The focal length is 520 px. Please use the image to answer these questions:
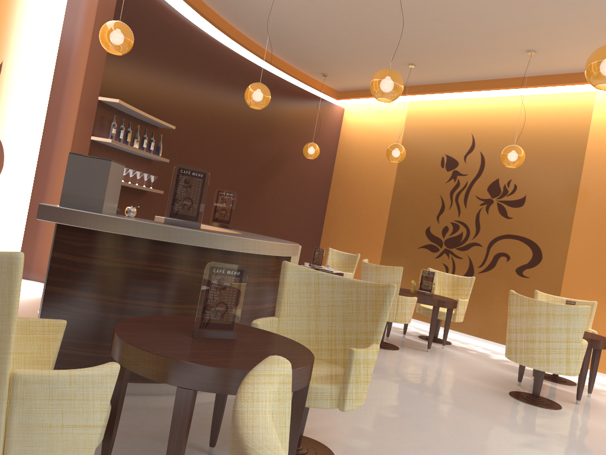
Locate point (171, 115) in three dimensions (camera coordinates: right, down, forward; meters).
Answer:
(-1.80, -1.54, 7.22)

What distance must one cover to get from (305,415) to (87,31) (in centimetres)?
579

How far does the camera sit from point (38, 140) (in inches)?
241

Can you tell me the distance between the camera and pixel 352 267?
29.8ft

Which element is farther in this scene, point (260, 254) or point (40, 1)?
point (40, 1)

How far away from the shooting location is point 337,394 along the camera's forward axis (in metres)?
2.68

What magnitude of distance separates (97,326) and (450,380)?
142 inches

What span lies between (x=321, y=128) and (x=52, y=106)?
196 inches

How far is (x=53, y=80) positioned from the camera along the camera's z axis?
661 cm

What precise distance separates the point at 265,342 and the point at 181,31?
5875 mm

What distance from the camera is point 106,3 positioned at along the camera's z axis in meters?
5.82

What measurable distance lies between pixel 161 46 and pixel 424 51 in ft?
11.8

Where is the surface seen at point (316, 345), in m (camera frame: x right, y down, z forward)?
(0.09, 0.72, 3.23)

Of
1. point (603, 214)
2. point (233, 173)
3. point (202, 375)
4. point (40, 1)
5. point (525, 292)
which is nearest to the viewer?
point (202, 375)

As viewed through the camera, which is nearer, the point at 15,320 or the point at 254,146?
the point at 15,320

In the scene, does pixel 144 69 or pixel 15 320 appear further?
pixel 144 69

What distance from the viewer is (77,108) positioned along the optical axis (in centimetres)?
660

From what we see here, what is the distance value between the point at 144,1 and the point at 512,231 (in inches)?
236

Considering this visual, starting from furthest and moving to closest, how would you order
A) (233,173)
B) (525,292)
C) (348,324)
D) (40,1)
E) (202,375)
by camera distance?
1. (233,173)
2. (525,292)
3. (40,1)
4. (348,324)
5. (202,375)

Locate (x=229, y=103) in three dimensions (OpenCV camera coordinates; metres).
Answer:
(-1.16, -1.96, 8.29)

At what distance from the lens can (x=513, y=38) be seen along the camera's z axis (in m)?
6.42

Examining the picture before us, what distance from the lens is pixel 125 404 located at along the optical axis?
3163 mm

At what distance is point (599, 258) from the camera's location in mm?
7033
